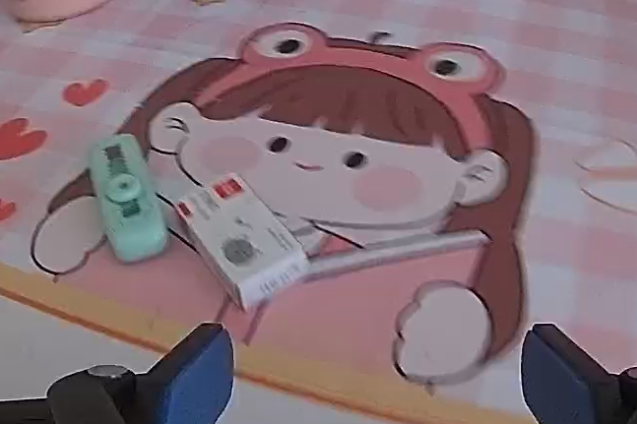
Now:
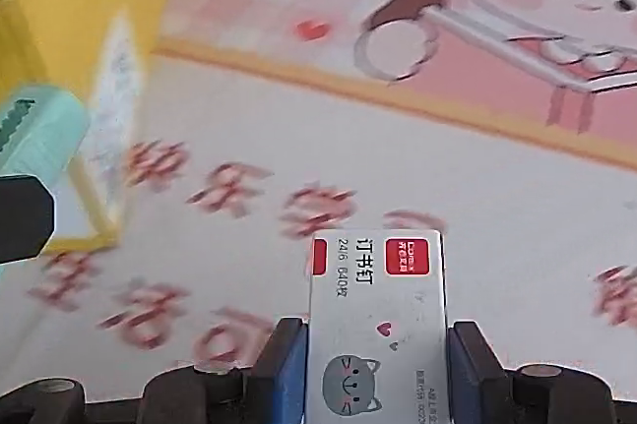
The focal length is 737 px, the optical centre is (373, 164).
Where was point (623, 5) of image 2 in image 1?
[353, 159]
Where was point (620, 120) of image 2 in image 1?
[299, 325]
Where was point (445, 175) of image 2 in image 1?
hidden
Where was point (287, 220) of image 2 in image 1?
out of view
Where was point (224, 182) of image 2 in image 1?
out of view
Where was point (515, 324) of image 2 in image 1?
out of view
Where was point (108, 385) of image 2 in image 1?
out of view
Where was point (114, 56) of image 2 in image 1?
out of view
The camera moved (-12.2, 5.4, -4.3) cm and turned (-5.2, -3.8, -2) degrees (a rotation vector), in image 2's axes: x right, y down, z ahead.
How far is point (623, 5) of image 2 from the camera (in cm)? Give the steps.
In image 1: (353, 159)
Lens distortion: too large to triangulate
Depth ≈ 37.7 cm
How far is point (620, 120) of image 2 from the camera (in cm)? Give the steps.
In image 1: (299, 325)
Lens distortion: too large to triangulate
Depth ≈ 31.6 cm
